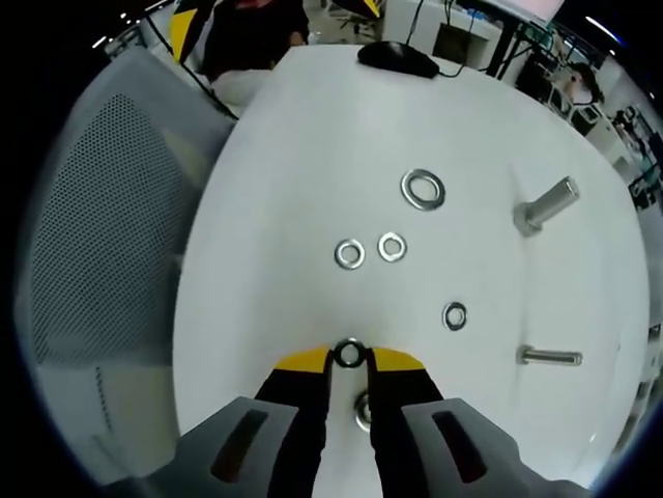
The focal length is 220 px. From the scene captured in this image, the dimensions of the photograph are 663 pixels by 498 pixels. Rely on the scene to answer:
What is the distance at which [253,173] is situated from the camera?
0.16m

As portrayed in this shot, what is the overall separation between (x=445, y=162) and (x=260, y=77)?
264 millimetres

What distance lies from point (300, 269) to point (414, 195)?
0.309 ft

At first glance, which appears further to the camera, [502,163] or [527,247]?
[502,163]

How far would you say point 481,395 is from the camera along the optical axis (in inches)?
4.15

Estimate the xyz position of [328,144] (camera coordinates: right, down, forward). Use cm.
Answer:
(-0.8, -8.8, 16.4)

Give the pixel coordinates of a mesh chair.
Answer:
(105, 239)

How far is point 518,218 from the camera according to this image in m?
0.14

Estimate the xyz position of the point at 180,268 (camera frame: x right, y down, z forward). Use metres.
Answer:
(-0.127, 0.012, 0.143)

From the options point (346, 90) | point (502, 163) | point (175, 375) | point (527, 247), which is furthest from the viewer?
point (346, 90)

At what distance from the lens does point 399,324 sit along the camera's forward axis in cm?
12.4

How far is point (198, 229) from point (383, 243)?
13.9cm

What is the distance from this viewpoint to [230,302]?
0.426 feet

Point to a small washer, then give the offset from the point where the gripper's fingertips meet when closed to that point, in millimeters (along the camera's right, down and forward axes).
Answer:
(349,354), offset (2, -2, -6)

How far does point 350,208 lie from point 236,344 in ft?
0.39

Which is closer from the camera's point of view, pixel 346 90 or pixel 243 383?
pixel 243 383

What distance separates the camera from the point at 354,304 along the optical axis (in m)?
0.13

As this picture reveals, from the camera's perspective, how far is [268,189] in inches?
6.02

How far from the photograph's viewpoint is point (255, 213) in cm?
14.8
